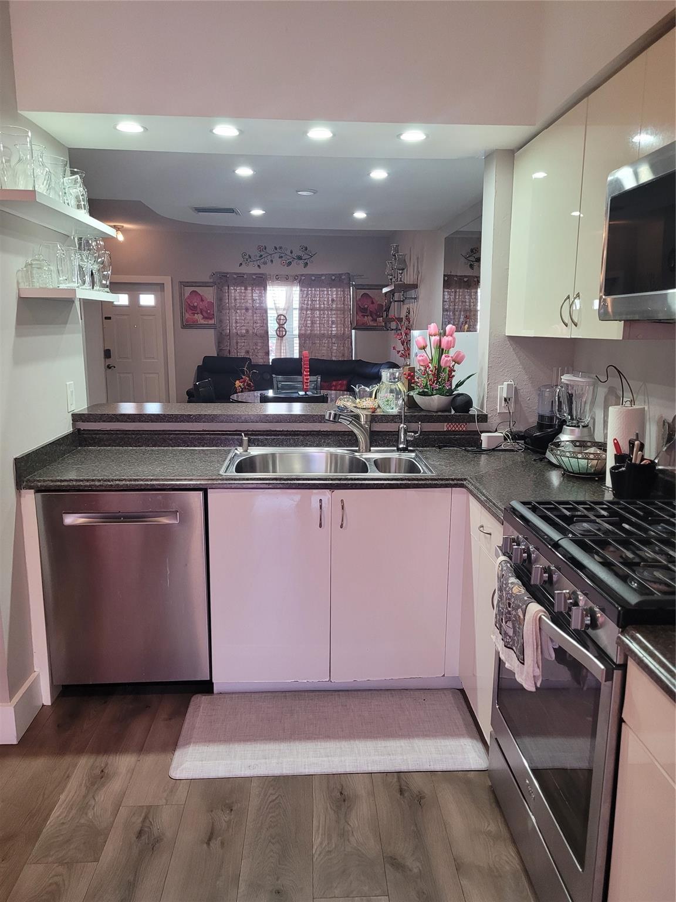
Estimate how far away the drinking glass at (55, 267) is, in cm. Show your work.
Edge pixels: (51, 242), (52, 287)
Physical size ≈ 17.7 cm
Size in the image = sqrt((52 - 51)^2 + (287 - 242)^2) = 45 px
Focal length ≈ 680 px
Distance = focal length * physical size / size in the image = 680 * 17.7 / 45 = 267.5 cm
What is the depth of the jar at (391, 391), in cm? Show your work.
Edge pixels: (391, 368), (391, 414)
Physical size ≈ 22.1 cm
Size in the image = 414 - 368 = 46 px
Distance = focal length * physical size / size in the image = 680 * 22.1 / 46 = 326.7 cm
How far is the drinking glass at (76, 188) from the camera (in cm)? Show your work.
Edge pixels: (74, 169), (77, 210)
Physical size ≈ 16.2 cm
Size in the image = sqrt((77 - 74)^2 + (210 - 169)^2) = 41 px
Distance = focal length * physical size / size in the image = 680 * 16.2 / 41 = 268.7 cm
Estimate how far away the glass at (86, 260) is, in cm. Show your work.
Edge pixels: (84, 237), (88, 289)
Physical size ≈ 21.2 cm
Size in the image = sqrt((88 - 84)^2 + (289 - 237)^2) = 52 px
Distance = focal length * physical size / size in the image = 680 * 21.2 / 52 = 277.2 cm
